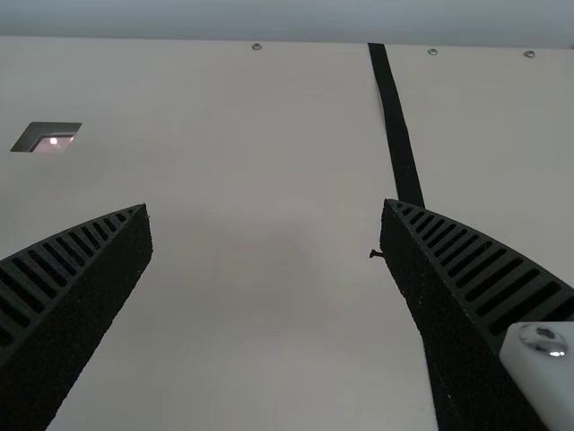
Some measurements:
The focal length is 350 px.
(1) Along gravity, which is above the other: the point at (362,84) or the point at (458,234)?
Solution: The point at (458,234)
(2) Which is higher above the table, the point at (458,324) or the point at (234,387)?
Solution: The point at (458,324)
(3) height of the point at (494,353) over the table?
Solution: About 20.9 cm
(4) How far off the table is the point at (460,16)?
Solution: About 2.5 cm
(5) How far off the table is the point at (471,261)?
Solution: About 20.0 cm
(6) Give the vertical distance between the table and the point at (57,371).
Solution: About 19.4 cm
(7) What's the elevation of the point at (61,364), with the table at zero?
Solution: About 19.3 cm
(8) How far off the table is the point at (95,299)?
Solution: About 18.9 cm
